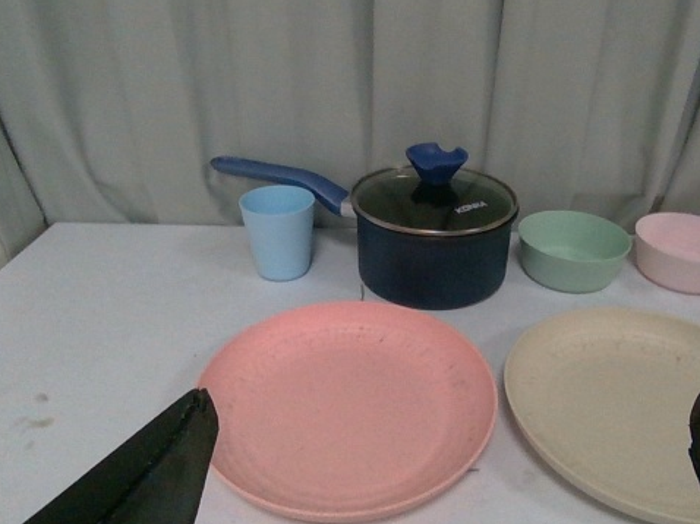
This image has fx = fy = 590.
<question>Would the horizontal pixel coordinate of the centre be smaller than that of the pink bowl near (678, 234)?
[A] no
[B] yes</question>
<answer>B</answer>
<question>If this photo were mirrored left to right, would the part of the beige plate near (604, 381) end up on the left half?
[A] no
[B] yes</question>
<answer>B</answer>
